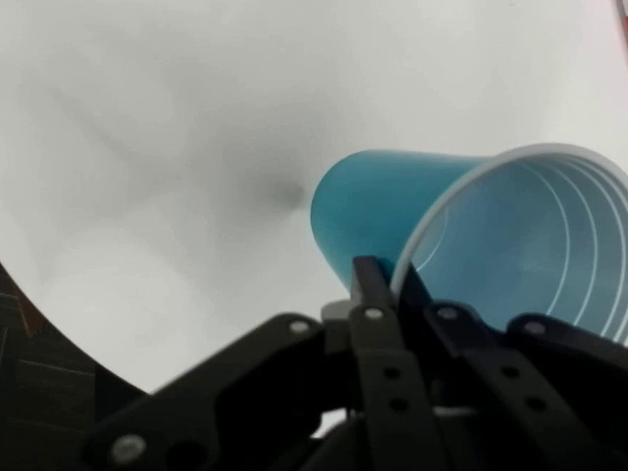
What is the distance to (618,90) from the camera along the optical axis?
39.5 cm

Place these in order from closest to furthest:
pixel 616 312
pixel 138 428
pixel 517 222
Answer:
pixel 138 428
pixel 616 312
pixel 517 222

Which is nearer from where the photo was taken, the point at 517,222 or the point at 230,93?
the point at 517,222

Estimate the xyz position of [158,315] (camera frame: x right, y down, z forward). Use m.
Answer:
(-0.123, 0.064, 0.411)

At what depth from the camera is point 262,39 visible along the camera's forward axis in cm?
34.6

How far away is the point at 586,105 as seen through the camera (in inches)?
15.60

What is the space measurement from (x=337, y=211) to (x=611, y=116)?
280mm

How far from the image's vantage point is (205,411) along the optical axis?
0.092 metres

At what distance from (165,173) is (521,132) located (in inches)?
10.30

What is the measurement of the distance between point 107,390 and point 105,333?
41.9 centimetres

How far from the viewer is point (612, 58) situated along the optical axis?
0.386 meters

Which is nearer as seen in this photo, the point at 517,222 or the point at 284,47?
the point at 517,222

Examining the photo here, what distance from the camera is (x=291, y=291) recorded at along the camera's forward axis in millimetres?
421

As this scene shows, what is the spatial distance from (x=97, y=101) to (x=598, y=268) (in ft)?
1.009

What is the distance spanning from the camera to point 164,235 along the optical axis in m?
0.386

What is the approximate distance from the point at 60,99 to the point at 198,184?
4.21 inches

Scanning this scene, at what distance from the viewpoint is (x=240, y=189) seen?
38.1 cm

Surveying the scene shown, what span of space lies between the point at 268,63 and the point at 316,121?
0.052 m

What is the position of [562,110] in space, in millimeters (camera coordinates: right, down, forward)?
(180, -91, 395)

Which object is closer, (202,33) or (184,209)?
(202,33)

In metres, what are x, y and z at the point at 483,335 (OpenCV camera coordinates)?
(0.038, 0.023, 0.121)

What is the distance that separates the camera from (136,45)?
337 mm

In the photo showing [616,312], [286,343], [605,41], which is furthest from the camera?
[605,41]
